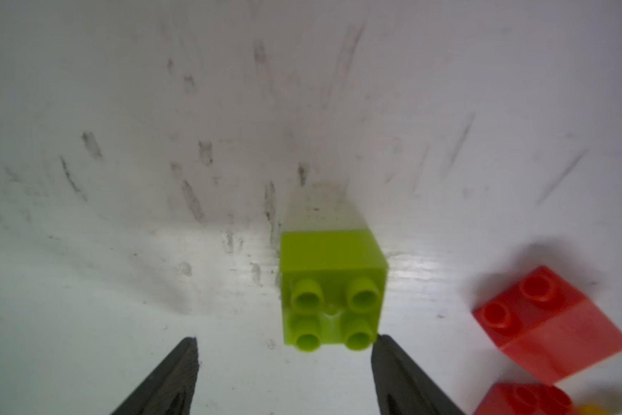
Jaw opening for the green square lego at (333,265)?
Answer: 0.031 m
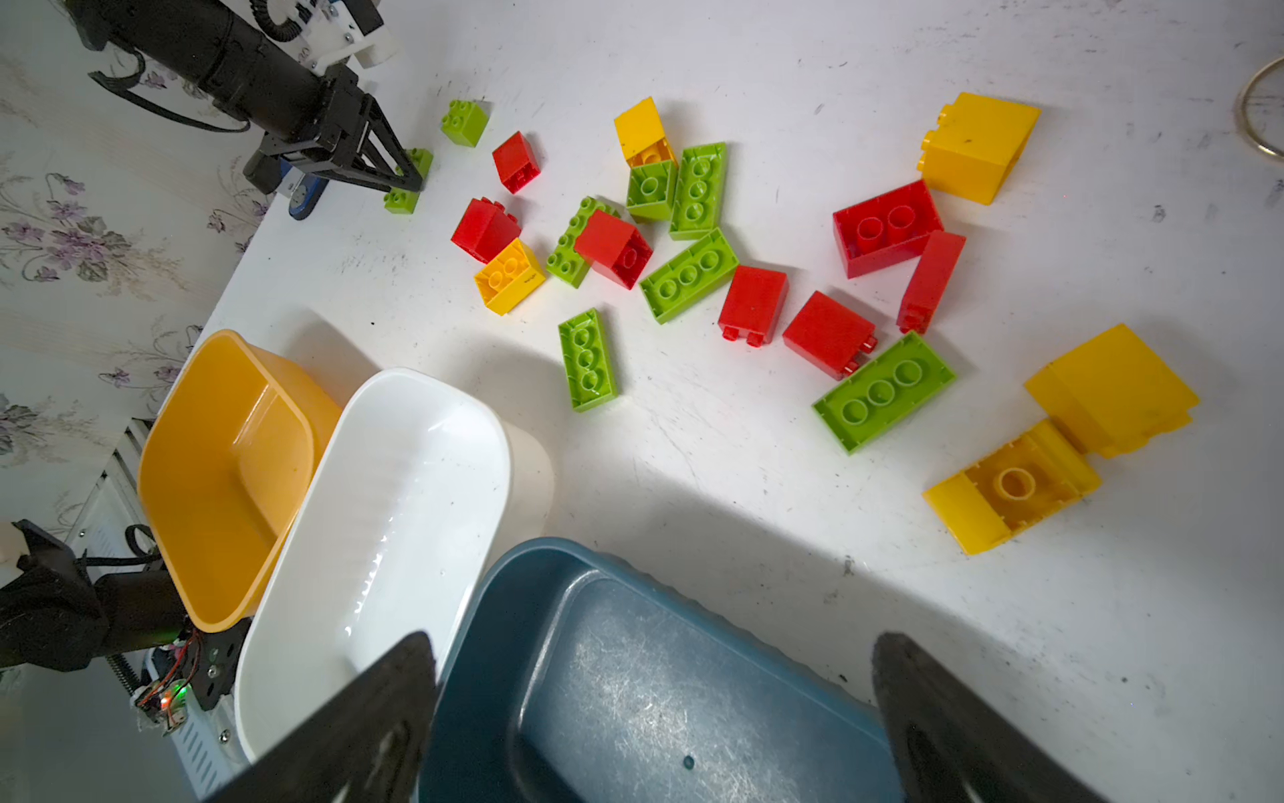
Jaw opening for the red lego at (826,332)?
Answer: 0.039 m
